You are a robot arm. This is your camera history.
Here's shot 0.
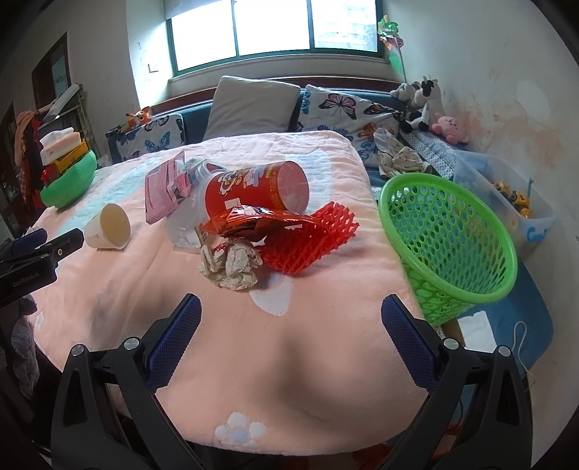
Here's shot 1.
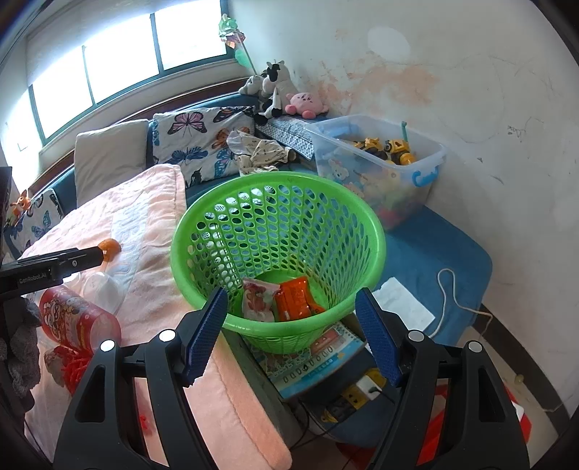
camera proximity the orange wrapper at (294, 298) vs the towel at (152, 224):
The towel.
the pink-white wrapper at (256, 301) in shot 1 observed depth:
16.3 in.
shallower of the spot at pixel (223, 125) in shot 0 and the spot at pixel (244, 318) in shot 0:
The spot at pixel (244, 318) in shot 0.
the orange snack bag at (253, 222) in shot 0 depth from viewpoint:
7.1 in.
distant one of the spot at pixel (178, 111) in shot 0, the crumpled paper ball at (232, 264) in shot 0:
The spot at pixel (178, 111) in shot 0.
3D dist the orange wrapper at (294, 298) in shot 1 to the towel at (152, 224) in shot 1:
11.8 in.
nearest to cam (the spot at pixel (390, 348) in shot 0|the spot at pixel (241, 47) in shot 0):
The spot at pixel (390, 348) in shot 0.
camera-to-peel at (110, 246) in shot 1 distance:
10.4 in.
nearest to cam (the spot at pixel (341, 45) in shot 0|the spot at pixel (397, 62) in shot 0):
The spot at pixel (397, 62) in shot 0.
